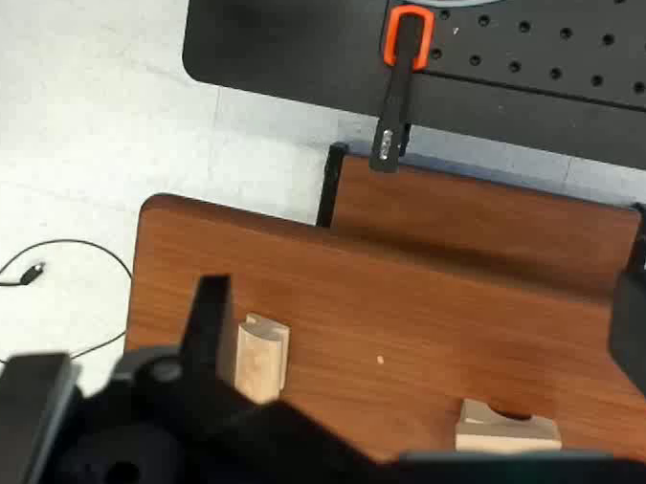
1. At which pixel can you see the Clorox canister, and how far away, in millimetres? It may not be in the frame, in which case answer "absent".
absent
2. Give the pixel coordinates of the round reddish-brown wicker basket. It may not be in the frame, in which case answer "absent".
absent
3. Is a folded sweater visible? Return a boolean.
False
